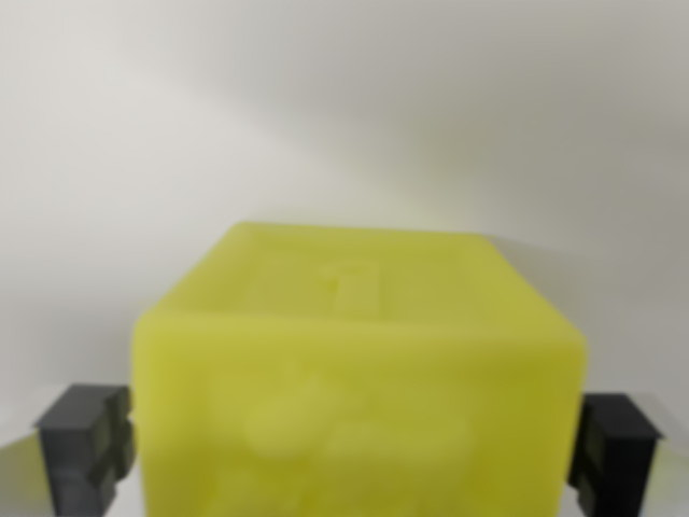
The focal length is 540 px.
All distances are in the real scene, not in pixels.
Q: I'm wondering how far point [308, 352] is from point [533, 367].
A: 2.7 cm
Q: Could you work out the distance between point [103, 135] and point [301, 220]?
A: 4.3 cm
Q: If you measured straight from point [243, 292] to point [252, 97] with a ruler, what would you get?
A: 4.8 cm
